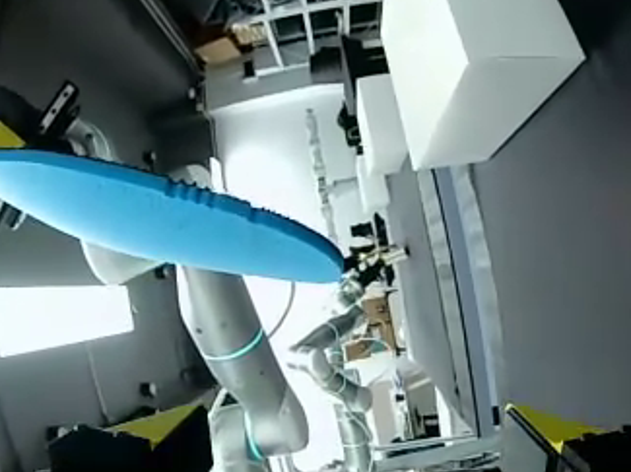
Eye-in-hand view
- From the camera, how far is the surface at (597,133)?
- ~0.35 meters.
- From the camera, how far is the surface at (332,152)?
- ~4.74 meters.
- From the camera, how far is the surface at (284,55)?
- ~4.71 meters.
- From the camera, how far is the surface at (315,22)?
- ~4.32 meters.
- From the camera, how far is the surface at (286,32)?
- ~4.40 meters.
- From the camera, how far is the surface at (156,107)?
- ~4.99 meters.
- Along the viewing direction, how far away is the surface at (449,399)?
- ~1.49 meters.
